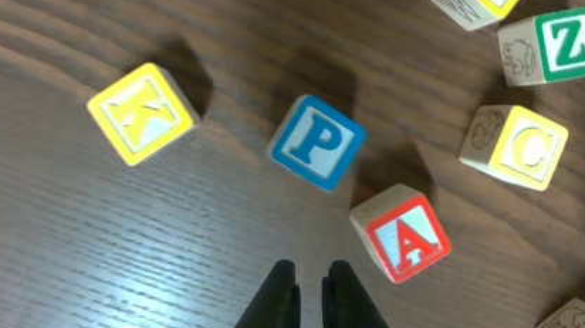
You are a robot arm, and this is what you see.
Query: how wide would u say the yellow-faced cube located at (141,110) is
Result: 3.2 cm
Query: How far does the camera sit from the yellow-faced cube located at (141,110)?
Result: 17.8 cm
